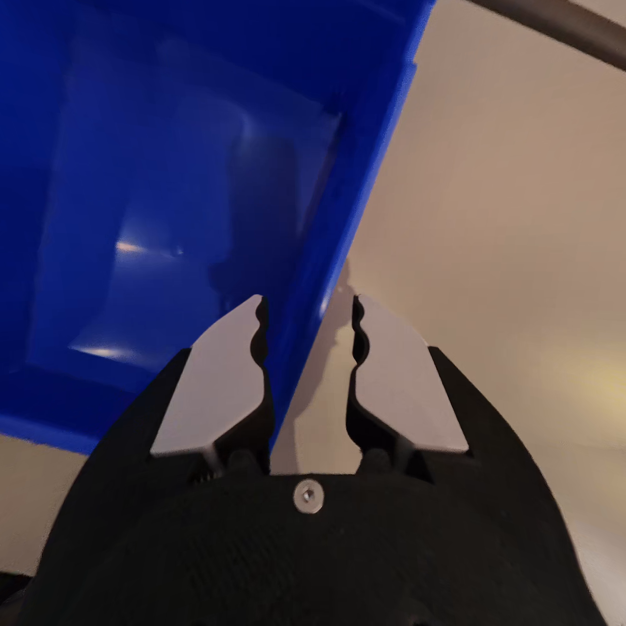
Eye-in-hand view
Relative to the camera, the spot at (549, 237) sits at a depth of 21.2 cm.
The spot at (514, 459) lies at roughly 6.0 cm from the camera.
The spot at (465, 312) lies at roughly 22.4 cm from the camera.
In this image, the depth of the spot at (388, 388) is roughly 7.8 cm.
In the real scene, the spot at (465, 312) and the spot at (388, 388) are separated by 18.3 cm, point to point.
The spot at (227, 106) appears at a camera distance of 18.1 cm.
